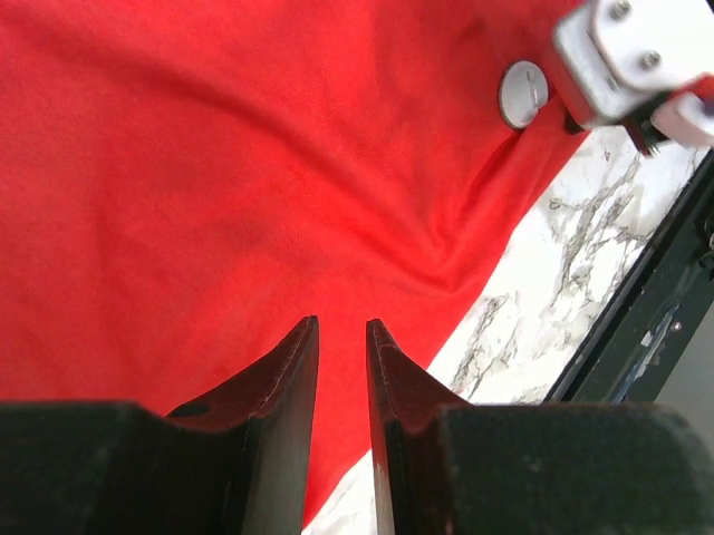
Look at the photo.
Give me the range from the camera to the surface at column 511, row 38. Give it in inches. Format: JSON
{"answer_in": 10.5}
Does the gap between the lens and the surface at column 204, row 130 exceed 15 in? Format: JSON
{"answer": false}
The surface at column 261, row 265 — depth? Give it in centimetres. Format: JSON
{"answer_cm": 21.4}
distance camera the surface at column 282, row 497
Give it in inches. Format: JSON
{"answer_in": 3.3}
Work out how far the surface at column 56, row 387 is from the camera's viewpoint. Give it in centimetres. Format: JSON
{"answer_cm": 18.1}
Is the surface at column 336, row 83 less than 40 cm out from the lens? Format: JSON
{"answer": true}
